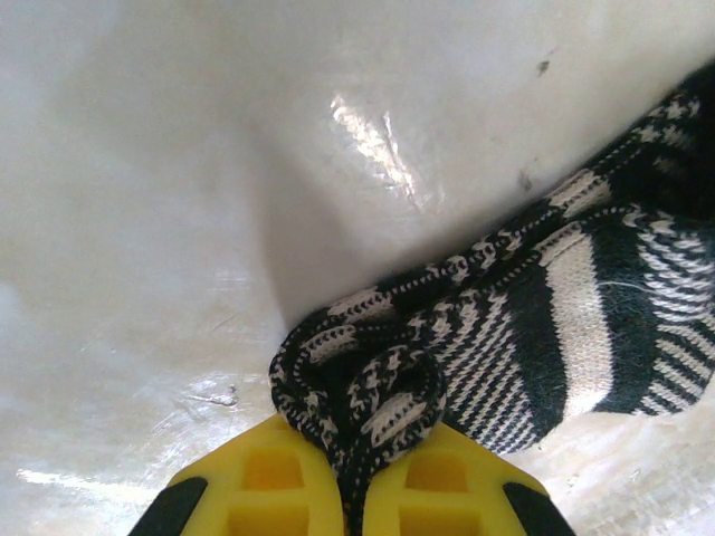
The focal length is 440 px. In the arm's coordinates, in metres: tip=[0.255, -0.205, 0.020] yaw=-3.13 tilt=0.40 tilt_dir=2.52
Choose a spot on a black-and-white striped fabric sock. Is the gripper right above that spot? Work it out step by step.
Black-and-white striped fabric sock: pixel (574, 312)
Spot straight below the gripper: (342, 401)
Error right in the image ≈ 0.045 m
Error up in the image ≈ 0.025 m
Image right, in the arm's axes = (cos(yaw), sin(yaw)) = (cos(-3.13), sin(-3.13)) = (-1.000, -0.012)
Image up, in the arm's axes = (-sin(yaw), cos(yaw)) = (0.012, -1.000)
Move = error right × image right + error up × image up = 0.045 × (-1.000, -0.012) + 0.025 × (0.012, -1.000) = (-0.045, -0.026) m
Target = tip + move = (0.255, -0.205) + (-0.045, -0.026) = (0.210, -0.231) m
Length of the move = √((-0.045)² + (-0.026)²) = 0.052 m
Lined up (within 0.02 m)? 0.052 ≥ 0.02, so no
